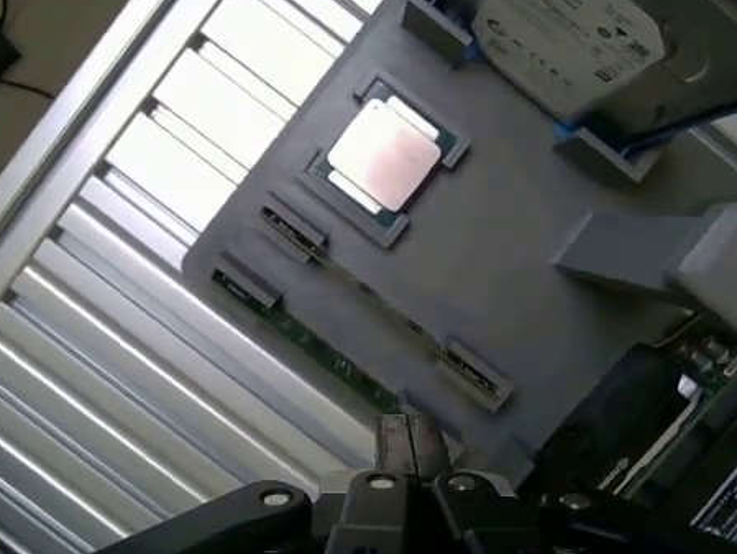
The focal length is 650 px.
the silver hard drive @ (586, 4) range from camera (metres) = 0.204
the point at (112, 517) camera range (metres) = 0.336
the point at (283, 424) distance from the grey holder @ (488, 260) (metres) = 0.132
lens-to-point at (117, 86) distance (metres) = 0.323
